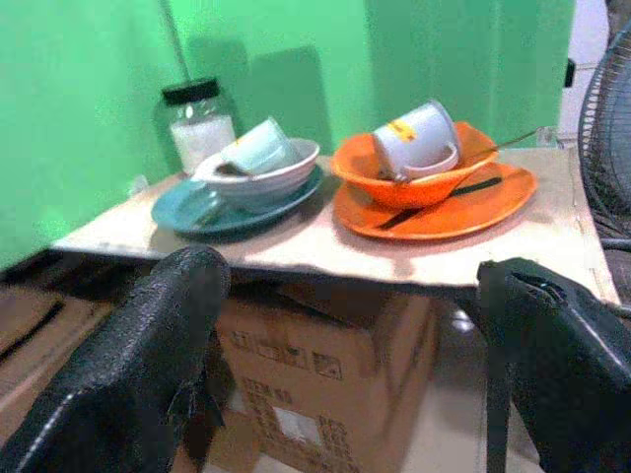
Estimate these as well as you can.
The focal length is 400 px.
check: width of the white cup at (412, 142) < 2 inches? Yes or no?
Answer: No
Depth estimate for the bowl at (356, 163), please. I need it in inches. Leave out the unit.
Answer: 19.1
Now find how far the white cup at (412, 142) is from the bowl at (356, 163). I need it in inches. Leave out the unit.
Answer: 3.1
